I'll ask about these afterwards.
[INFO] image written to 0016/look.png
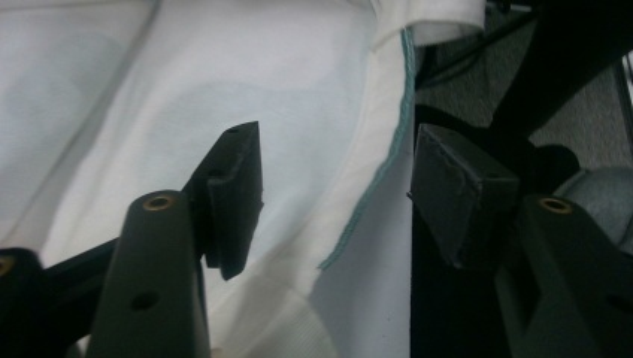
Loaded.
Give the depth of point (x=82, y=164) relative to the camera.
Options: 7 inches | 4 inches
7 inches
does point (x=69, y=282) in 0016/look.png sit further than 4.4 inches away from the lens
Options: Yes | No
No
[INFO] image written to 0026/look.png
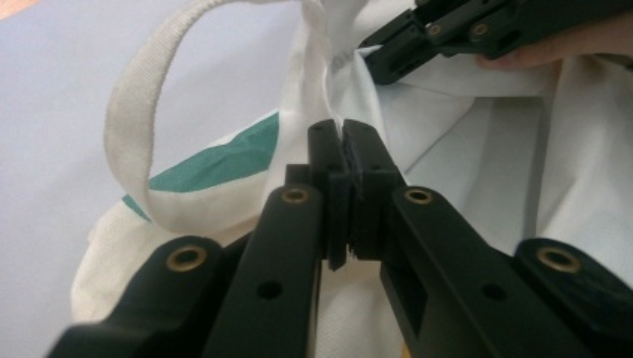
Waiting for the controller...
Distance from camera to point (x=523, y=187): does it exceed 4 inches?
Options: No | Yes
Yes
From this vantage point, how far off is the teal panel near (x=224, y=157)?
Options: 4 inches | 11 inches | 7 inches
7 inches
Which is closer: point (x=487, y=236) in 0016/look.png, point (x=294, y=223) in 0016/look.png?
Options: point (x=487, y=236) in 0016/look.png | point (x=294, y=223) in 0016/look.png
point (x=487, y=236) in 0016/look.png
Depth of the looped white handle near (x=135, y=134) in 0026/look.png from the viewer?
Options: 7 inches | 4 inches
4 inches
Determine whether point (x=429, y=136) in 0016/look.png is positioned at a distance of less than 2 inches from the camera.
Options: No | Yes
No
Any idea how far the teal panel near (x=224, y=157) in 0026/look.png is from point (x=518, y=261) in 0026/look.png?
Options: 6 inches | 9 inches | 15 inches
6 inches
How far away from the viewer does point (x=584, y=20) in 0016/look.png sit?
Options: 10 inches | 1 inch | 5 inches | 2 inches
10 inches
